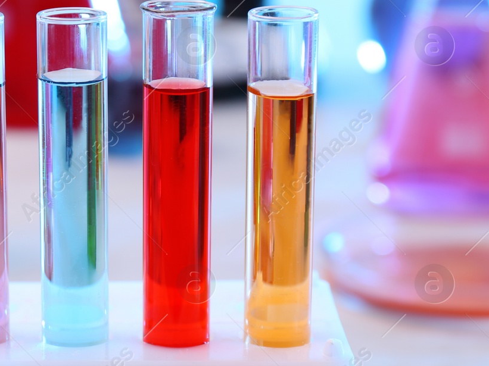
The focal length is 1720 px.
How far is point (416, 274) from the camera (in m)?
0.59
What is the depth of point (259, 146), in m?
0.41
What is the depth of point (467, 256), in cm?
60.7
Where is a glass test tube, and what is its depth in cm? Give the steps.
Pixel: (177, 171)
Edges: (177, 0), (177, 346)
Span in pixels = 346 - 0 = 346 px
True span ≈ 8.4 cm
Distance from the camera = focal length * true span / span in pixels = 1720 * 8.4 / 346 = 41.8 cm
